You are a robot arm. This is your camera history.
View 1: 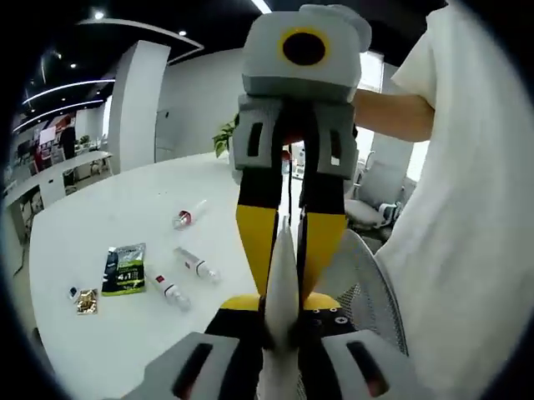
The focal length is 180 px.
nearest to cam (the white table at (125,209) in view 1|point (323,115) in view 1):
Point (323,115) in view 1
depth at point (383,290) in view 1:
15.9 centimetres
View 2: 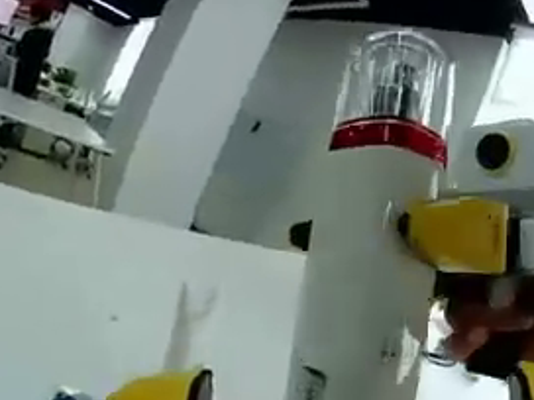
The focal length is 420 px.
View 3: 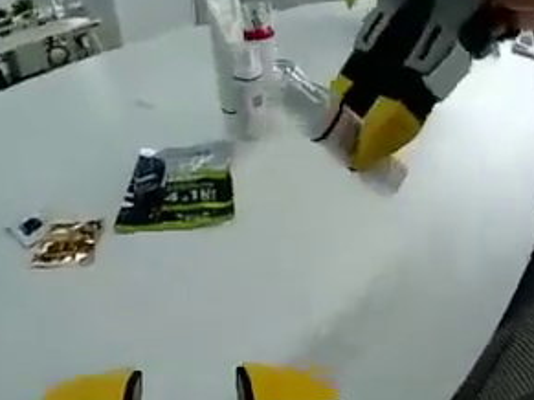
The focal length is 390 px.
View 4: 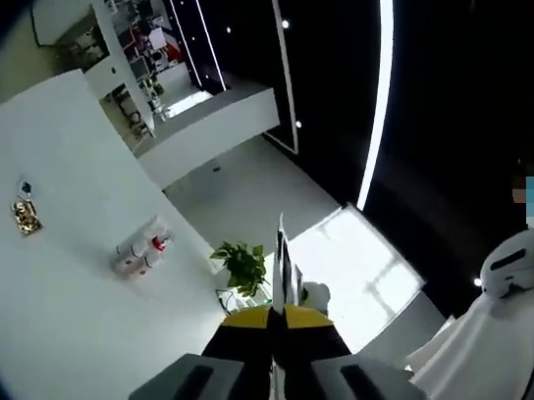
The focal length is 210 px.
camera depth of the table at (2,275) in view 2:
57.1 centimetres
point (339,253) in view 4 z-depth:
260.7 centimetres
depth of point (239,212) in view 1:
9.1 centimetres
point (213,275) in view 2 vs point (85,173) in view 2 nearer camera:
Point (213,275) in view 2
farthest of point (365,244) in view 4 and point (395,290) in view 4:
Point (365,244) in view 4
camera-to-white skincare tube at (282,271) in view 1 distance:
8.8 centimetres
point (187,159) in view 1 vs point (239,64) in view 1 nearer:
Point (187,159) in view 1
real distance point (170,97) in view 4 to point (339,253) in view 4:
581.0 centimetres
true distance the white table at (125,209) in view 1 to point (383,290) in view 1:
74.4 centimetres
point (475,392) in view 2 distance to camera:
81.3 centimetres
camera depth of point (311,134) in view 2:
349.5 centimetres
